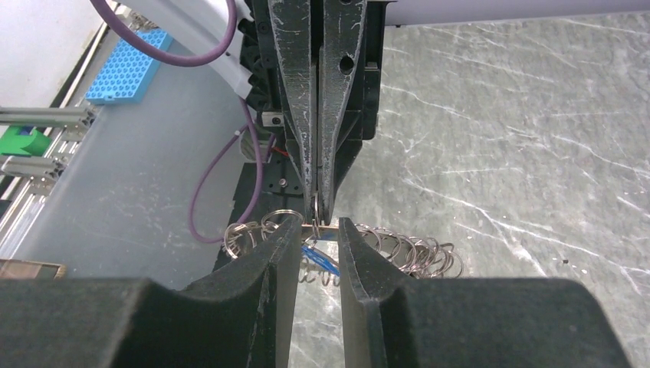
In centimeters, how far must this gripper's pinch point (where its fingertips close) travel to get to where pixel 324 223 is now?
1.9

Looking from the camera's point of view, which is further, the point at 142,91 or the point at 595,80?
the point at 142,91

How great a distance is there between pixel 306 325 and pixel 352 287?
0.359 m

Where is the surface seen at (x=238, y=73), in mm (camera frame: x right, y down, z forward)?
(-106, -125, 383)

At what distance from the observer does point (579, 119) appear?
0.439m

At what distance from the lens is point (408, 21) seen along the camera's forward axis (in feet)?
2.023

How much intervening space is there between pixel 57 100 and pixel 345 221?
252.5cm

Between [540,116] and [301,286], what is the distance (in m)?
0.395

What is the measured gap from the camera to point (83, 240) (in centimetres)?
53.1

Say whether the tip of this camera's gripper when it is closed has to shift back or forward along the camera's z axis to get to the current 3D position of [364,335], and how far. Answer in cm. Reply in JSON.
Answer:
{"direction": "back", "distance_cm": 9.7}

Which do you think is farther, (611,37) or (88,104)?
(88,104)

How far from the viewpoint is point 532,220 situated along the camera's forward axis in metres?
0.394

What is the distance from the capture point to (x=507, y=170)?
16.89 inches

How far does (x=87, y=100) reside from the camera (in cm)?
68.4

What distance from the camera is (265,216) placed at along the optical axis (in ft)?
1.516

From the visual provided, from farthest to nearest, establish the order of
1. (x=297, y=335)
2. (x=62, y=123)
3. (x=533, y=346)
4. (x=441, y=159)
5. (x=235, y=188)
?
(x=62, y=123) → (x=235, y=188) → (x=441, y=159) → (x=297, y=335) → (x=533, y=346)

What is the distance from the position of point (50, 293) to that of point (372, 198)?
43.0 centimetres

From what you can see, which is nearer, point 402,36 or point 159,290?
point 159,290

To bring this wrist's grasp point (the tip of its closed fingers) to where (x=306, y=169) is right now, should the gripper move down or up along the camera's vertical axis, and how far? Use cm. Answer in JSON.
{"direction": "up", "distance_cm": 2.5}

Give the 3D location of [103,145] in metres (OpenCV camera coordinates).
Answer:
(-0.434, -0.071, 0.629)

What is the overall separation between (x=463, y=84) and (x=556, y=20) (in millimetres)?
192

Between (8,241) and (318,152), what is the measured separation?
0.695 metres

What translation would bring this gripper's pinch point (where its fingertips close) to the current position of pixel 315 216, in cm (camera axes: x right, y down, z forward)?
(-0.2, -0.2, 1.7)

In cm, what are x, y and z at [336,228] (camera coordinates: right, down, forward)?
(0.3, 2.3, 16.7)

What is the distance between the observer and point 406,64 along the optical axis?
0.551 meters

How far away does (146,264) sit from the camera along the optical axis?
483mm

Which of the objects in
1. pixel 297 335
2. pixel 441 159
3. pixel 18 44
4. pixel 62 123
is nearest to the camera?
pixel 297 335
